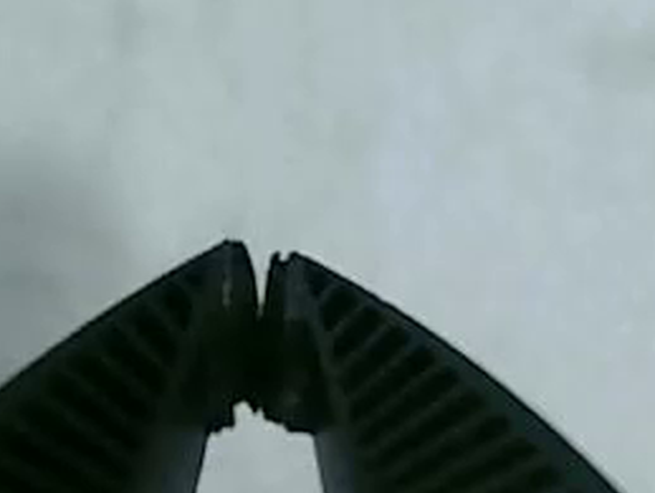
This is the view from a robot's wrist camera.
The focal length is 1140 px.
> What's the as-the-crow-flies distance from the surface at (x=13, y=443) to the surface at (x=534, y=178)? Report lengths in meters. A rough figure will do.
0.12 m
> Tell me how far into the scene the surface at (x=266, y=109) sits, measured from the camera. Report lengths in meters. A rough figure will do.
0.18 m
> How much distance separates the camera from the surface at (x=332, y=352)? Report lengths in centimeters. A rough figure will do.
11 cm
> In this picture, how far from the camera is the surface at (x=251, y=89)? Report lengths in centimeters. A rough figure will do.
18 cm
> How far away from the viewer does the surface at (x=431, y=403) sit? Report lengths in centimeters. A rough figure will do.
11 cm
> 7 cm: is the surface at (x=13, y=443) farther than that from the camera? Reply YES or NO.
YES
